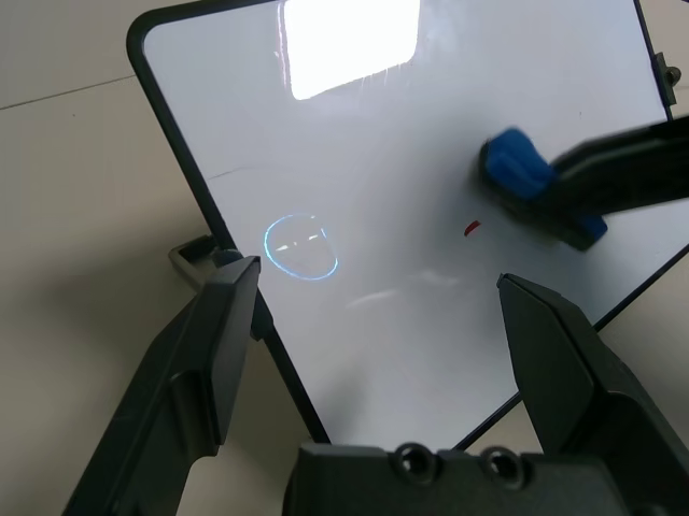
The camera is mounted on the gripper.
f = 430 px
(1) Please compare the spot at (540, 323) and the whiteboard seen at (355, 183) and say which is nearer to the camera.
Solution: the spot at (540, 323)
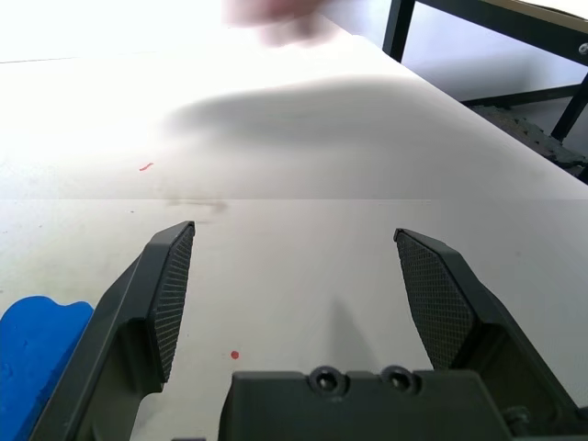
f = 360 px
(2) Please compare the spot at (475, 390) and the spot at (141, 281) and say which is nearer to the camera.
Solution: the spot at (475, 390)
